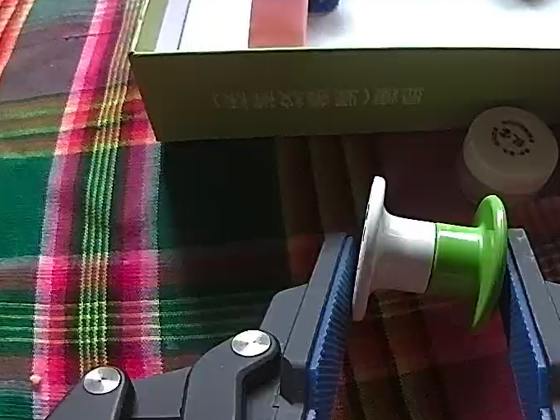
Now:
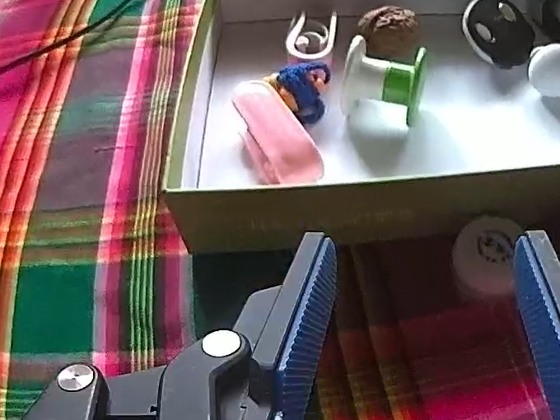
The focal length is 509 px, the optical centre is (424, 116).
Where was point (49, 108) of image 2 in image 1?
[21, 0]
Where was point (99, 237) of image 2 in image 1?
[59, 127]
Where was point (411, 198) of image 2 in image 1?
[418, 79]
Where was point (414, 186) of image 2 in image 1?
[424, 59]
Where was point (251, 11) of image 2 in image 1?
out of view
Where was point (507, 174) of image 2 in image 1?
[530, 54]
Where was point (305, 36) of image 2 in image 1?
out of view
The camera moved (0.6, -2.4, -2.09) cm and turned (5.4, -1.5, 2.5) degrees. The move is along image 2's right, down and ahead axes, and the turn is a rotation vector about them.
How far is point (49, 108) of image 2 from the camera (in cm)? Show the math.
Same point in image 1: (21, 0)
Lens distortion: too large to triangulate
Depth by eye ≈ 20.1 cm
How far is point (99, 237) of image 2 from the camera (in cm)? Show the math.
Same point in image 1: (59, 127)
Lens distortion: too large to triangulate
Depth by eye ≈ 16.0 cm
